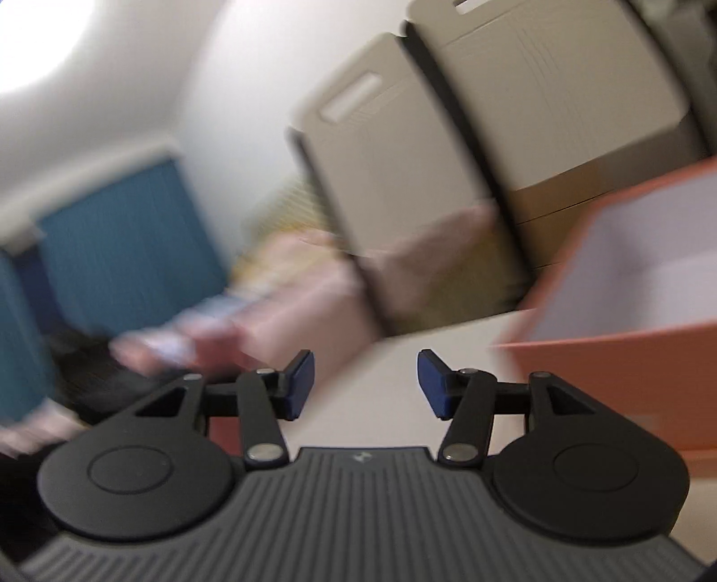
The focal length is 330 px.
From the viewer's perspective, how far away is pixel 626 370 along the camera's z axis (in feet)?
0.425

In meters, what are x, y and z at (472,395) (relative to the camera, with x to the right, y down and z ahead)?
(0.029, 0.031, 0.081)

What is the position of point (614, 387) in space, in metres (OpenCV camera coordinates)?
(0.139, 0.061, 0.139)

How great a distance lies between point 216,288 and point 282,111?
7.185 feet

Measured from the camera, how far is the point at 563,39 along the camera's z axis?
0.954ft

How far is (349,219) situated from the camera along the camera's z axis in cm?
64.8

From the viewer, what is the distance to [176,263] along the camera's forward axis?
323.9cm

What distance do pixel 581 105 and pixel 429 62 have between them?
0.731ft

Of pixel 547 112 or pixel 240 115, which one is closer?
pixel 547 112

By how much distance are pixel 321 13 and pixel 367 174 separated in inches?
62.56

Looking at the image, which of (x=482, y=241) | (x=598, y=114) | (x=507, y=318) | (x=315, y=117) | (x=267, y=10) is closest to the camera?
(x=598, y=114)

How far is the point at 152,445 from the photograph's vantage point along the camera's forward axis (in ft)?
0.163

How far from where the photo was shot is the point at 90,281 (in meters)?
2.535

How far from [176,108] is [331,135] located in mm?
3465

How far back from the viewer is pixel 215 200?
10.457 feet

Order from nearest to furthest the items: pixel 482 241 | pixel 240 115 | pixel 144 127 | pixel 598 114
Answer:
1. pixel 598 114
2. pixel 482 241
3. pixel 240 115
4. pixel 144 127

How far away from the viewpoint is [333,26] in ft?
4.701

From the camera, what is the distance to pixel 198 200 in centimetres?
351.0

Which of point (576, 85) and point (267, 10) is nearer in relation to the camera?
point (576, 85)

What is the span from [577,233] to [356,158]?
64.5 centimetres

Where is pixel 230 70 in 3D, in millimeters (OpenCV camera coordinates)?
(-1110, -1718, 2188)

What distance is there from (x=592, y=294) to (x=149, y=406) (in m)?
0.353

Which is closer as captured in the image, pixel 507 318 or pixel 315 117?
pixel 507 318
